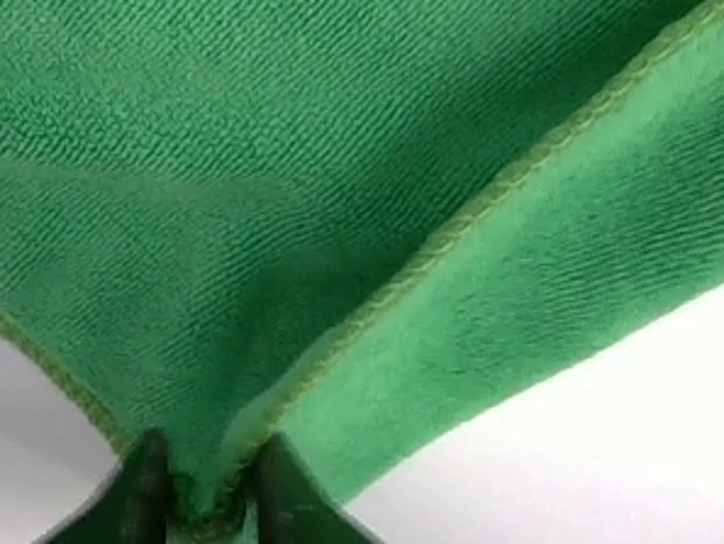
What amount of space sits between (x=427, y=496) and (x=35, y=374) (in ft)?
0.289

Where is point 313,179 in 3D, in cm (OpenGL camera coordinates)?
(-0.9, 1.6, -17.1)

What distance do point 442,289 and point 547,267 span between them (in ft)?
0.063

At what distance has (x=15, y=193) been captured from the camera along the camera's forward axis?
166 millimetres

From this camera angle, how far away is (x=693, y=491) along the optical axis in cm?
21.3

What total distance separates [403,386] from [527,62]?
0.064 meters

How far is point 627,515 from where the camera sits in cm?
21.5

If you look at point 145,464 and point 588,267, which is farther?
point 588,267

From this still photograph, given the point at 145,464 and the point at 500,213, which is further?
the point at 500,213

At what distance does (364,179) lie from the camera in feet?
0.562

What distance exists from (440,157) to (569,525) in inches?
3.70

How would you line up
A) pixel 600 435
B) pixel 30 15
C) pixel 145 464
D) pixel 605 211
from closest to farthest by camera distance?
pixel 145 464, pixel 30 15, pixel 605 211, pixel 600 435

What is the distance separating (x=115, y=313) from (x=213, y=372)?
2.2cm

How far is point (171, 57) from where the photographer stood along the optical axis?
15.8cm

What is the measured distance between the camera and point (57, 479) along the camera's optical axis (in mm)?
199

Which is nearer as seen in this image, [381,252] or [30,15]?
[30,15]

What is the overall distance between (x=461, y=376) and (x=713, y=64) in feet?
0.227

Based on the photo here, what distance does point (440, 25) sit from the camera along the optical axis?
16.0 centimetres

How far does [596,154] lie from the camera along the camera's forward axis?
16.9 centimetres

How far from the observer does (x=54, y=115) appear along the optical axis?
16.0 cm

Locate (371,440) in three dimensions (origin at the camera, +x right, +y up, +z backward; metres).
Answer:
(0.002, -0.034, -0.192)

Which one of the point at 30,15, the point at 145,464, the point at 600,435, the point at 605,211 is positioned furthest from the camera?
the point at 600,435

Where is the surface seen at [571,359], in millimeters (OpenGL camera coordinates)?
(40, -17, -189)
